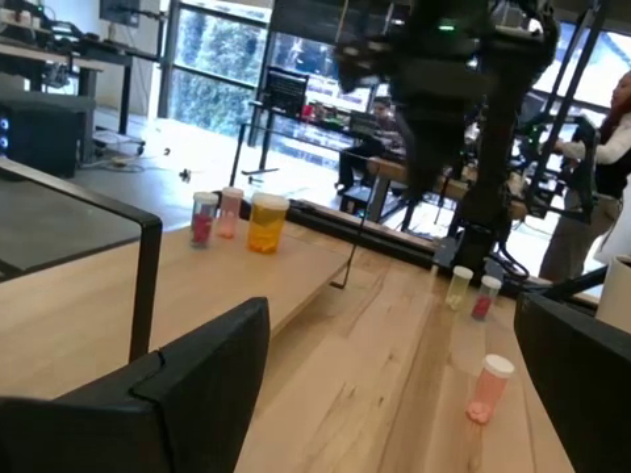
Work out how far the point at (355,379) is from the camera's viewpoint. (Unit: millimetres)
405 millimetres
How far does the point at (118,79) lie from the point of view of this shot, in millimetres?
3779 millimetres
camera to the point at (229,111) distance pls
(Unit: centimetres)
404.2 centimetres
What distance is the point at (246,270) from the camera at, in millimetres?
481 millimetres
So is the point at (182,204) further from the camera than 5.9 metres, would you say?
no
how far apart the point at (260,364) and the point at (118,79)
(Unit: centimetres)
425.8 centimetres
